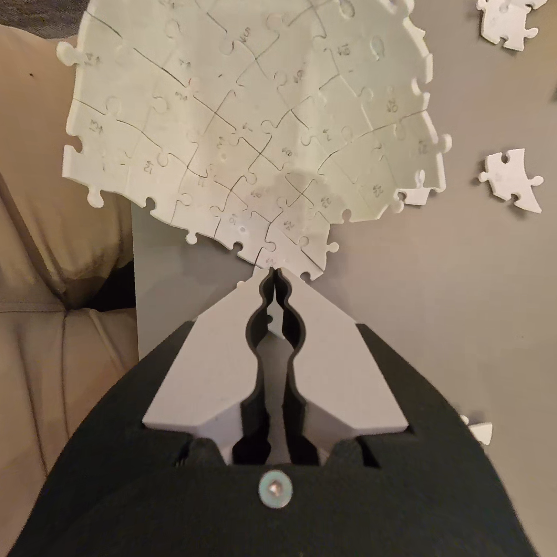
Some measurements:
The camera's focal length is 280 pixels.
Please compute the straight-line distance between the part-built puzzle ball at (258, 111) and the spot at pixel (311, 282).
Roughly 8.6 centimeters.

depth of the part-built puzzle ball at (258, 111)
Roughly 12.7 centimeters.

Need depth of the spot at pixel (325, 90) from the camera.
Roughly 11.3 centimeters.

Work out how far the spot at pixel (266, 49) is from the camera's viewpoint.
Roughly 10.7 centimeters.

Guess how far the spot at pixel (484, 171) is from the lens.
Roughly 17.4 centimeters.

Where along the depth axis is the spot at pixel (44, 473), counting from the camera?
Roughly 15.6 centimeters.

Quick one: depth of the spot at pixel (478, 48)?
Roughly 19.1 centimeters.

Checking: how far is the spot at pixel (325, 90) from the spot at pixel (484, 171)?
Roughly 12.2 centimeters.

